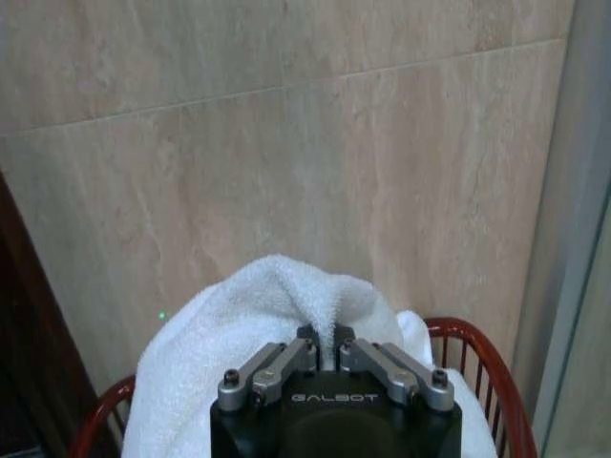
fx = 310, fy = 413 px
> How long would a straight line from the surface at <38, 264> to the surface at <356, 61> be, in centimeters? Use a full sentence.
The 3D distance between the surface at <38, 264> and the surface at <356, 61> comes to 35.3 cm.
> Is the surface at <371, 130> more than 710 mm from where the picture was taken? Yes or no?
no
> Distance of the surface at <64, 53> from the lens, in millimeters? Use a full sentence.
The surface at <64, 53> appears at a camera distance of 256 mm.
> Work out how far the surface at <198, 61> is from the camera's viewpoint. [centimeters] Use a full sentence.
Seen from the camera, the surface at <198, 61> lies at a depth of 26.6 cm.
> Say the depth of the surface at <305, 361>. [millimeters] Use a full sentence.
Along the camera's viewing axis, the surface at <305, 361> is 159 mm out.
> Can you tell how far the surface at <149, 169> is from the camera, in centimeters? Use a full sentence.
In camera coordinates, the surface at <149, 169> has a depth of 29.3 cm.
